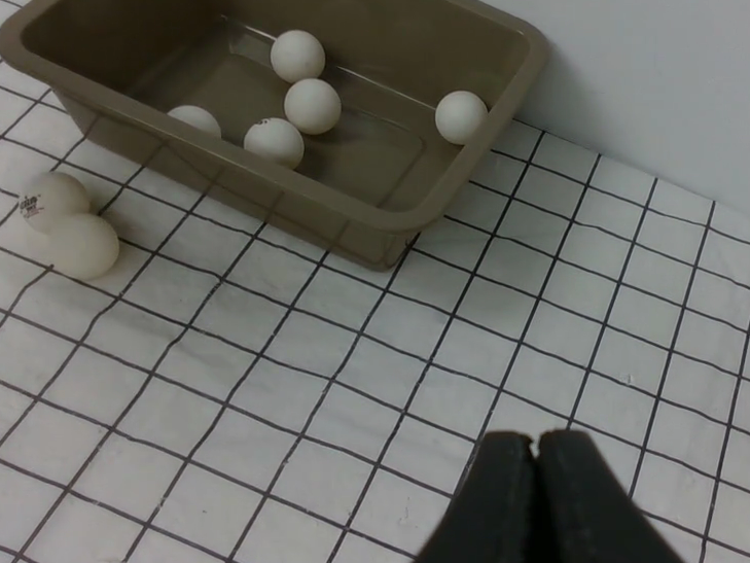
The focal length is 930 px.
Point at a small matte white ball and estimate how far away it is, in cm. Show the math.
Pixel: (313, 106)
Opposite edges: (293, 86), (333, 126)
Apparent span = sqrt((333 - 293)**2 + (126 - 86)**2) = 57 px
Actual span ~ 3.9 cm
Distance from the camera = focal length * actual span / apparent span = 930 * 3.9 / 57 = 63.6 cm
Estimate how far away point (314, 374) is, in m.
0.57
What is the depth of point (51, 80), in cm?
56.7
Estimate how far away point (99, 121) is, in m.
0.62
